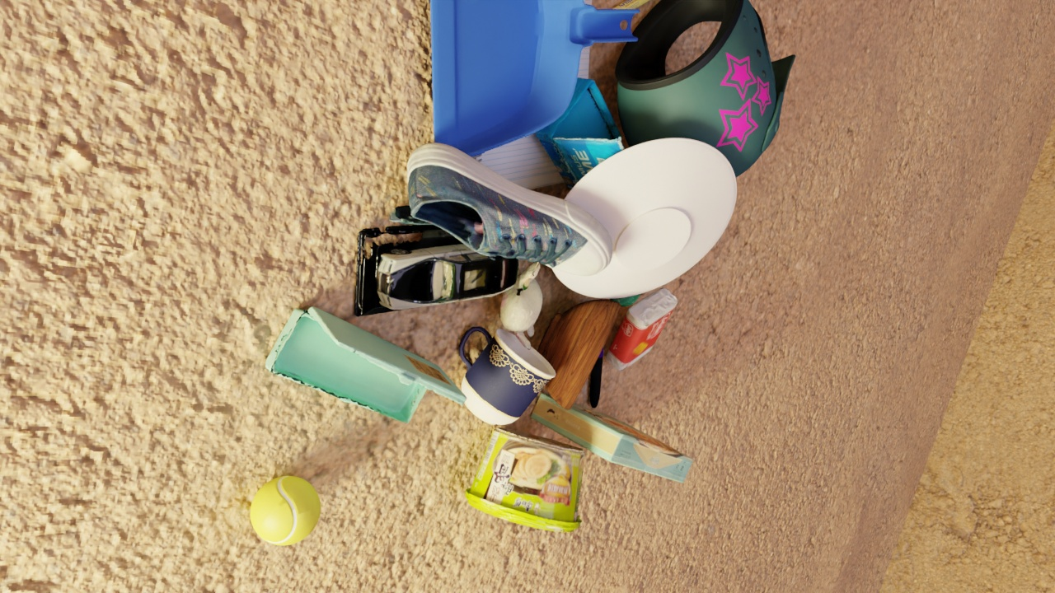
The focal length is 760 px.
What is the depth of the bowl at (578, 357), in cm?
94.1
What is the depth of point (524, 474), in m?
0.878
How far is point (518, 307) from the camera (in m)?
0.850
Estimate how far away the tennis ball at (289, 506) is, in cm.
73.5
